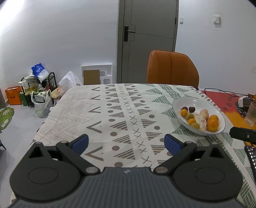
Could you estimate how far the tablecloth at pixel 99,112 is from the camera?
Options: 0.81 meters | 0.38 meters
0.38 meters
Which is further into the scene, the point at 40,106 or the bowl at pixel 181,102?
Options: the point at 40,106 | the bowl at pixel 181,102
the point at 40,106
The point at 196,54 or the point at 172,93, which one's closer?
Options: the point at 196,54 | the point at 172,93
the point at 172,93
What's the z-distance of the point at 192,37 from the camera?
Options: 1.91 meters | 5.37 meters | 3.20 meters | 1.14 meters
1.14 meters
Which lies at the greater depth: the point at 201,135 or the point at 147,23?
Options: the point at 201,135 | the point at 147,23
the point at 147,23
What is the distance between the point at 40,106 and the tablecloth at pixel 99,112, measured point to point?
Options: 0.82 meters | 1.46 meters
1.46 meters
